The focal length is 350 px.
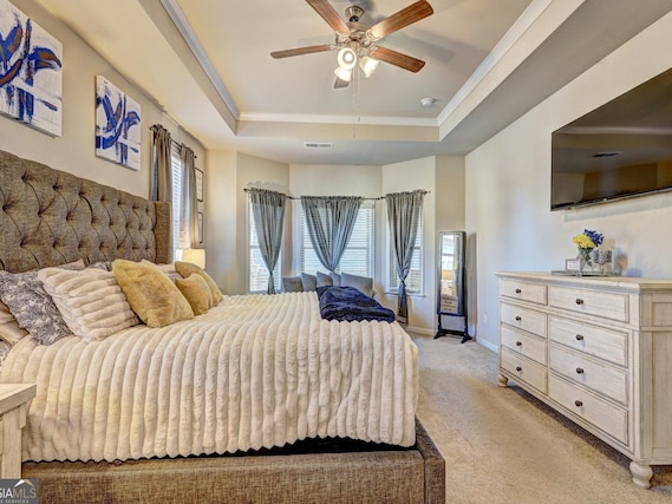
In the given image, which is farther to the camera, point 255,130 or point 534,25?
point 255,130

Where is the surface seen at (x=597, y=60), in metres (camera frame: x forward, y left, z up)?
(2.63, -2.00, 1.46)

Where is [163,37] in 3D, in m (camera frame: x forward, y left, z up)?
(2.32, 1.14, 1.43)

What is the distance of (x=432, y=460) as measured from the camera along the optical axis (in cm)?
144

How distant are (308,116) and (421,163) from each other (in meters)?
1.95

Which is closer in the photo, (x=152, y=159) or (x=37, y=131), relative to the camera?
(x=37, y=131)

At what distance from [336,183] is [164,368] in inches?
183

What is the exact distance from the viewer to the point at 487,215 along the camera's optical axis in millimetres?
4535

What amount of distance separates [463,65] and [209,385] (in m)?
3.28

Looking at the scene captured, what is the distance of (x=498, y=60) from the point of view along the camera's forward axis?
9.58 feet

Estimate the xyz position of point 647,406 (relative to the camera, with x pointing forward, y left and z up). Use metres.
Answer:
(1.79, -1.62, -0.81)

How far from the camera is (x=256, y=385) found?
145 cm

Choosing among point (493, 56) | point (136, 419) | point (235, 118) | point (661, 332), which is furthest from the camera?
point (235, 118)

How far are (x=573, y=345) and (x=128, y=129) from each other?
3709 millimetres

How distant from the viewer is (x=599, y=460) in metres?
2.04

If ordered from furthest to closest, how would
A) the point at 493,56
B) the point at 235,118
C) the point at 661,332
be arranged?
the point at 235,118
the point at 493,56
the point at 661,332

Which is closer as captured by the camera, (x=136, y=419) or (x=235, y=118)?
(x=136, y=419)

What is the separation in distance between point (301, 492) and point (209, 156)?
4509 mm

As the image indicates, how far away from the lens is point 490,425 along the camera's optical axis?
2.47 m

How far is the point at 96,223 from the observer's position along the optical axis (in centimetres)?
231

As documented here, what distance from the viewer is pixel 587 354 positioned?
7.08 ft

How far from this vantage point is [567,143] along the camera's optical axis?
2.82 metres

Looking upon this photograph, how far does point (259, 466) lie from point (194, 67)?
2933 millimetres
